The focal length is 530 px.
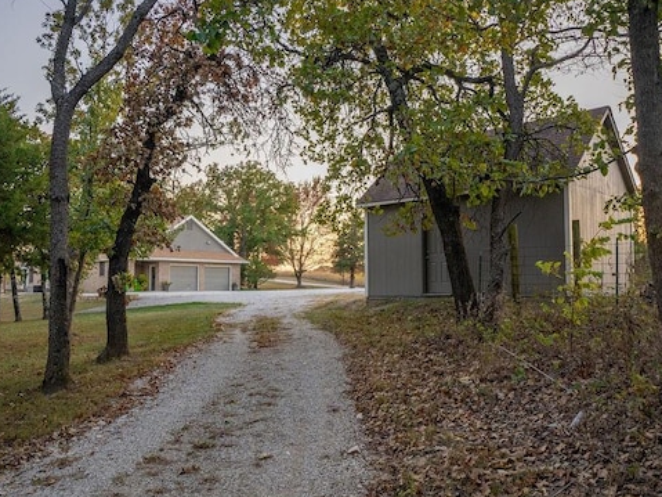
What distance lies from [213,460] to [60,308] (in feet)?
14.1

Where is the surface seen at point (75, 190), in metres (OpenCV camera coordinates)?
(-6.66, -1.51, 13.85)

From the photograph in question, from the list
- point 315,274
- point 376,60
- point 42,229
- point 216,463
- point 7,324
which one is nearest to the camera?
point 216,463

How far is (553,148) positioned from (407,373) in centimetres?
687

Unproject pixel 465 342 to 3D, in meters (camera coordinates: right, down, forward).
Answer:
(2.31, 1.62, 9.08)

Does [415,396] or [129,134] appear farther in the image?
[129,134]

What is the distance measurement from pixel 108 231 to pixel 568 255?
29.8ft

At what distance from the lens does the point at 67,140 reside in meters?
8.65

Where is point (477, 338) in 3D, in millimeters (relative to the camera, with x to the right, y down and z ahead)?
(2530, 1553, 9086)

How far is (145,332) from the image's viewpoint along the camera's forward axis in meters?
15.6

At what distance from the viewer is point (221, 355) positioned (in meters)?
11.4

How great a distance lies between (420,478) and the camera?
4573 mm

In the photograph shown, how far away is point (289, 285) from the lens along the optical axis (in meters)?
53.3

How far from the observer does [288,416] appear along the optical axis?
6.96m

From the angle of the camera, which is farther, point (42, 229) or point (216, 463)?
point (42, 229)

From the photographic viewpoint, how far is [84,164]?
1238 cm

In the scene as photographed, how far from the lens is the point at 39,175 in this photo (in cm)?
1625

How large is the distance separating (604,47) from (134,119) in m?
8.65

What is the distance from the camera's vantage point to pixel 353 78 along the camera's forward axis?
929cm

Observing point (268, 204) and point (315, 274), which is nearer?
point (268, 204)

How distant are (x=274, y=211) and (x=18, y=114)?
99.9 ft

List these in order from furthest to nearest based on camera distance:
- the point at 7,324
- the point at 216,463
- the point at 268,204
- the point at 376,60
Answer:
1. the point at 268,204
2. the point at 7,324
3. the point at 376,60
4. the point at 216,463

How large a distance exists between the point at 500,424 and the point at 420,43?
5962 mm
